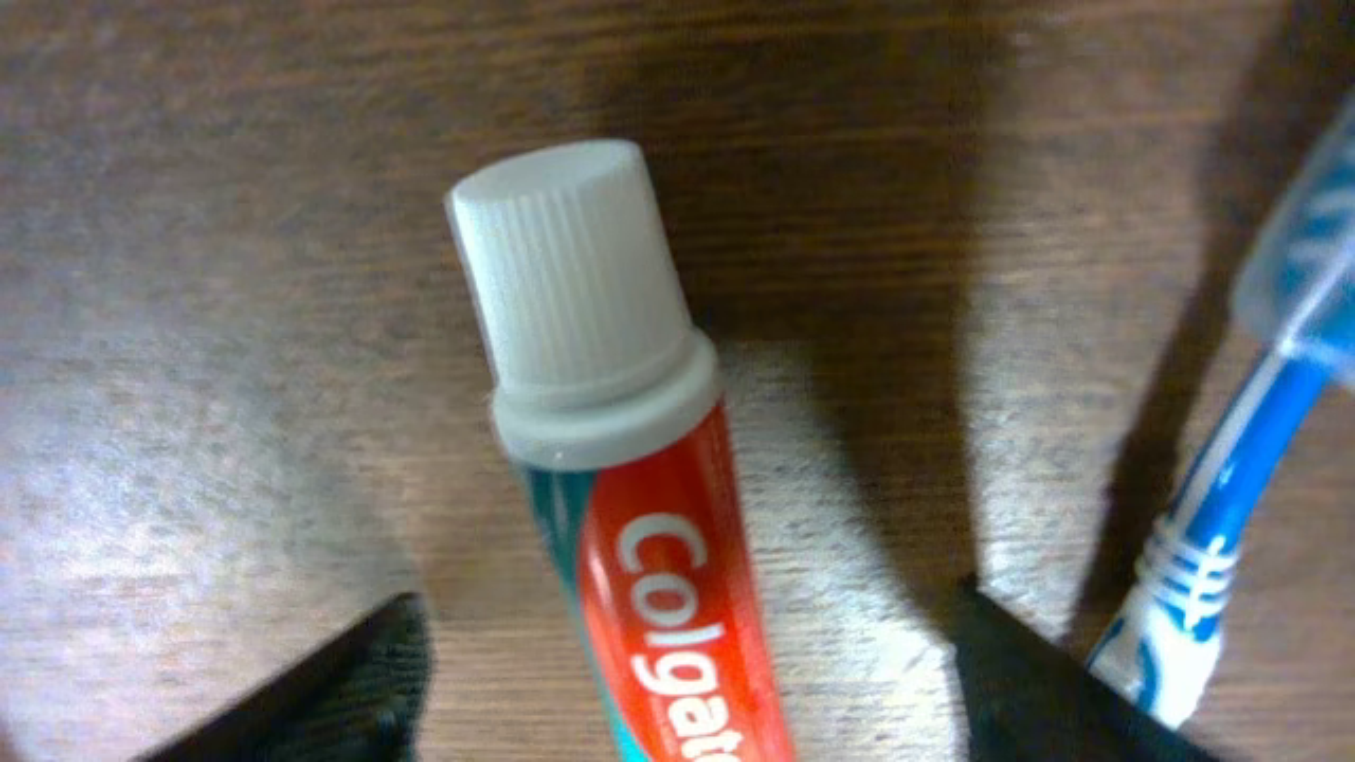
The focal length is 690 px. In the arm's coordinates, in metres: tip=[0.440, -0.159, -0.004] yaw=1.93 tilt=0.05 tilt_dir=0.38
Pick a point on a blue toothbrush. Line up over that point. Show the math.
Blue toothbrush: at (1154, 655)
Spot straight below the gripper: (670, 630)
Error right in the picture ≈ 0.061 m
Error up in the picture ≈ 0.005 m, ignoring height (the point only appears below the landing spot because of the viewpoint)
Picture right, in the arm's axes = (cos(yaw), sin(yaw)) = (cos(1.93), sin(1.93)) = (-0.352, 0.936)
Picture up, in the arm's axes = (-sin(yaw), cos(yaw)) = (-0.936, -0.352)
Move = error right × picture right + error up × picture up = 0.061 × (-0.352, 0.936) + 0.005 × (-0.936, -0.352) = (-0.026, 0.055) m
Target = tip + move = (0.440, -0.159) + (-0.026, 0.055) = (0.414, -0.104) m
Length of the move = √((-0.026)² + 0.055²) = 0.061 m
Lined up already (within 0.02 m)? 0.061 ≥ 0.02, so no
